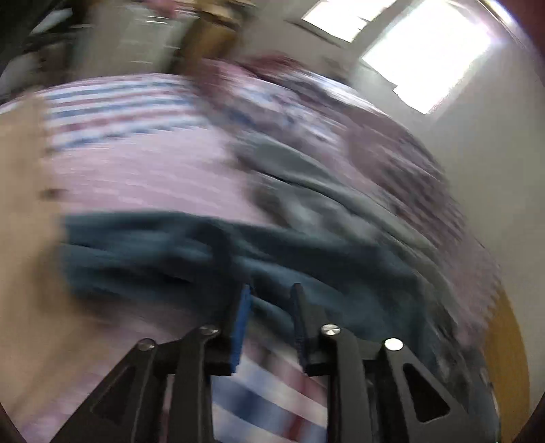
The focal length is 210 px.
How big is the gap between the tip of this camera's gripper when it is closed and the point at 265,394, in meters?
0.088

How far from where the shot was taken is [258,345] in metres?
0.157

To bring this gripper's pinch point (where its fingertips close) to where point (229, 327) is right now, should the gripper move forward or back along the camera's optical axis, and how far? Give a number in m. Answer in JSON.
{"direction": "back", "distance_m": 0.054}

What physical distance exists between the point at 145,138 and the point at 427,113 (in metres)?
1.304

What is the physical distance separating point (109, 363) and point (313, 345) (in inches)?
4.64

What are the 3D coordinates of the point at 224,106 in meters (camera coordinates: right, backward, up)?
(-0.099, -0.410, 0.299)

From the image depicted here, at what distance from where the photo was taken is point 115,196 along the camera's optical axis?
6.36 inches

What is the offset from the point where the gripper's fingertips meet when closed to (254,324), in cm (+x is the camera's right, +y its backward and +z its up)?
(-1.1, -3.7, -3.9)

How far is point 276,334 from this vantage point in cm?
16.8

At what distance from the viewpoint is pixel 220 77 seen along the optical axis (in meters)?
0.425

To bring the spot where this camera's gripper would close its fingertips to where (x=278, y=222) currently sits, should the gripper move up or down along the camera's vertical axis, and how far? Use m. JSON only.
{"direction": "up", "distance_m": 0.057}

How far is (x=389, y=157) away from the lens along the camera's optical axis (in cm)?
57.1

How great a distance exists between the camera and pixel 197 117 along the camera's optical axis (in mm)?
377

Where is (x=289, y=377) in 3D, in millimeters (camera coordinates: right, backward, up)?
(18, -152, -121)

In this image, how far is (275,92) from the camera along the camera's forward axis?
0.467 m

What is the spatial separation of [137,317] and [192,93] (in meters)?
0.541

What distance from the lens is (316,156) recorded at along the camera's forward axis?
1.476ft

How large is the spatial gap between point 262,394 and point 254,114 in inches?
19.15

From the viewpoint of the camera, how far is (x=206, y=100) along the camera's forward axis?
42.4 cm

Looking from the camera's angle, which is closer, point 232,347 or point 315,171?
point 232,347

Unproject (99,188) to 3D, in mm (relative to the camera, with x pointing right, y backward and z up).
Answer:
(-164, -152, 47)

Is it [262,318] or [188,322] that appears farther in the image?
[262,318]

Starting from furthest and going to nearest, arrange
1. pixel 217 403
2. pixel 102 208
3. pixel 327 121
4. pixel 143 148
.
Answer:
pixel 327 121
pixel 143 148
pixel 102 208
pixel 217 403

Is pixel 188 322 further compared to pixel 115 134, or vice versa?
pixel 115 134

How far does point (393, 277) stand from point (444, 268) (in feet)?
1.628

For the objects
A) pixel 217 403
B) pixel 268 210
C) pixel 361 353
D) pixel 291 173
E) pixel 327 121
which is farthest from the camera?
pixel 327 121

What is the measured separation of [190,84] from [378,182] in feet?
2.076
